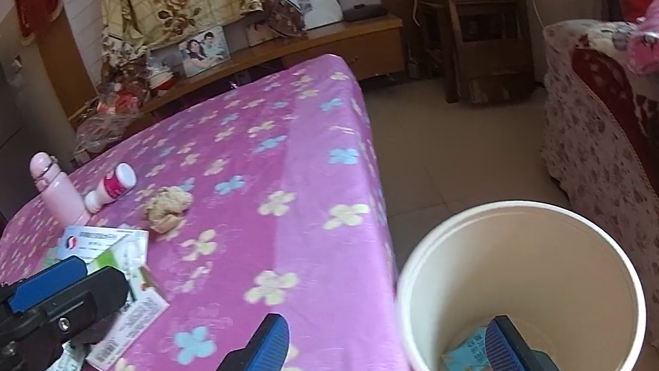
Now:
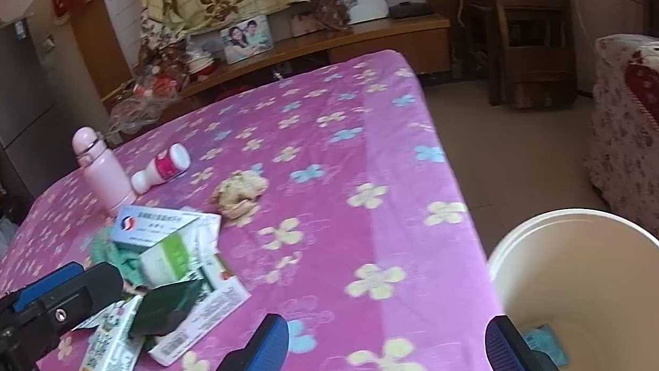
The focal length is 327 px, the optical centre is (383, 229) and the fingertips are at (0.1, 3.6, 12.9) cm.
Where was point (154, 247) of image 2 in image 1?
[91, 263]
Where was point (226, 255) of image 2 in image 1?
[153, 268]
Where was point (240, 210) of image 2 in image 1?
[166, 224]
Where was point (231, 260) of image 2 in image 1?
[157, 272]
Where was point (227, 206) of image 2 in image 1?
[154, 222]
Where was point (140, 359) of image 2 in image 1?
[84, 366]
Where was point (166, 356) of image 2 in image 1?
[101, 363]
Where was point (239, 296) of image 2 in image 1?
[158, 305]
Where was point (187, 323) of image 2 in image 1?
[114, 332]
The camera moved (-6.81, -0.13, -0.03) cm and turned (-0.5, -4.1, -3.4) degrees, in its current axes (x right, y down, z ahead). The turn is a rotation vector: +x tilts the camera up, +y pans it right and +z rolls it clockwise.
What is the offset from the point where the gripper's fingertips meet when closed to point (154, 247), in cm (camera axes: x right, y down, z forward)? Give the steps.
Match in image 1: (91, 263)
Lens distortion: too large to triangulate
Depth by eye ≈ 25.8 cm
Right of the camera ≈ -22.1 cm
Down from the camera ≈ 1.7 cm
Offset = (right, down, depth) − fingertips = (-22.1, 1.7, 25.8) − (0.1, 3.6, 12.9) = (-22.2, -1.9, 12.9) cm
Would closing now pinch that exact spot? no
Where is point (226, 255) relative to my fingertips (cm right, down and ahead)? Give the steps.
Match in image 1: (153, 268)
Lens distortion: too large to triangulate
Depth by eye ≈ 30.5 cm
Right of the camera ≈ -16.0 cm
Down from the camera ≈ 2.6 cm
Offset = (right, down, depth) − fingertips = (-16.0, 2.6, 30.5) − (0.1, 3.6, 12.9) = (-16.1, -1.0, 17.6) cm
Would closing now pinch that exact spot? no
